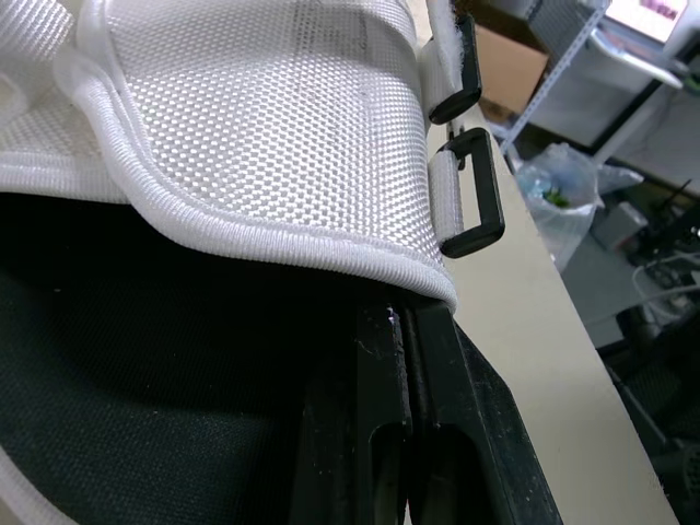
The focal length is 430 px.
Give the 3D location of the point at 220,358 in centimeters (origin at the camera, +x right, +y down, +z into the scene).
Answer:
(-2.7, 2.0, 8.9)

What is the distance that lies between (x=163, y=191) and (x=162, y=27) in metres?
0.041

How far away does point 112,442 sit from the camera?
0.074m

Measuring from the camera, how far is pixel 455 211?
10.0 cm

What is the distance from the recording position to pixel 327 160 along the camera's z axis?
0.249 feet

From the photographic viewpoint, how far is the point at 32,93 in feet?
0.257

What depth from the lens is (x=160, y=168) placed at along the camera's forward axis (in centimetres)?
6.6

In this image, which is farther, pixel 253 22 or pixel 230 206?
pixel 253 22

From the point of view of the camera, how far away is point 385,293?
3.00 inches

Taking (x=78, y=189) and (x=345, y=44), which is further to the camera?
(x=345, y=44)

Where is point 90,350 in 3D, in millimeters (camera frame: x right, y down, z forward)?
(-52, 17, 85)

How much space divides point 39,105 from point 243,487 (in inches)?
3.15

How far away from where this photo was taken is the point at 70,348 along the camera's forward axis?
0.273 ft

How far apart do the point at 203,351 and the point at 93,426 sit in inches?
0.90

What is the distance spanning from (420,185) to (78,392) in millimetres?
78

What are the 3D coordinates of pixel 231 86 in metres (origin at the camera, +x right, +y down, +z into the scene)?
(-0.022, -0.033, 0.079)

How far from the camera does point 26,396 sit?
7.3cm

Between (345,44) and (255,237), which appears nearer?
(255,237)

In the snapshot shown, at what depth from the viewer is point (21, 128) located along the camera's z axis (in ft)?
0.253

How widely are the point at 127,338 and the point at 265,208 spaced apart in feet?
0.151

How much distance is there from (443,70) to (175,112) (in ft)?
0.238
